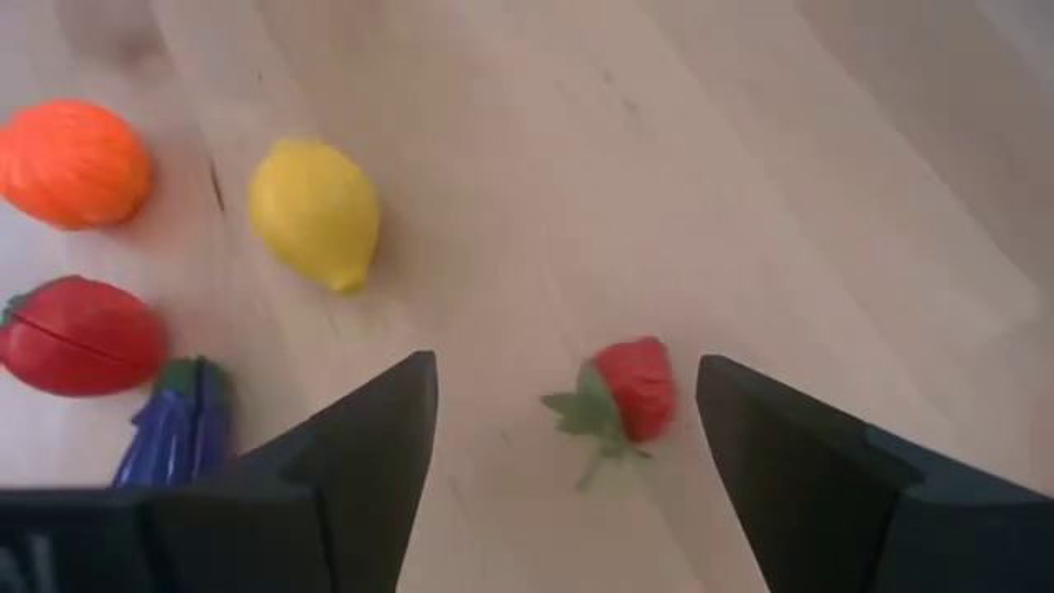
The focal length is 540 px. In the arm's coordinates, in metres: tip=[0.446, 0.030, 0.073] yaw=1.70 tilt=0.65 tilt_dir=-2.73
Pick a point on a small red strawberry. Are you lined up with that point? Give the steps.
Small red strawberry: pixel (628, 391)
Going straight down, the gripper lands at: (598, 400)
Offset right in the picture ≈ 0.008 m
Offset up in the picture ≈ 0.003 m
Picture right, in the arm's axes = (cos(yaw), sin(yaw)) = (cos(1.70), sin(1.70)) = (-0.129, 0.992)
Picture up, in the arm's axes = (-sin(yaw), cos(yaw)) = (-0.992, -0.129)
Move = offset right × picture right + offset up × picture up = 0.008 × (-0.129, 0.992) + 0.003 × (-0.992, -0.129) = (-0.004, 0.008) m
New position = tip + move = (0.446, 0.030) + (-0.004, 0.008) = (0.442, 0.038) m
Distance to move = √((-0.004)² + 0.008²) = 0.009 m
Lined up (within 0.02 m)? 0.009 < 0.02, so yes
